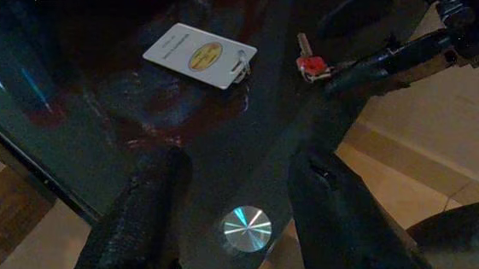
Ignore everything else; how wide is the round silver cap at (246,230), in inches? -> The round silver cap at (246,230) measures 1.2 in across.
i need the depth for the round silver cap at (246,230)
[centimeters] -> The depth of the round silver cap at (246,230) is 21.6 cm.
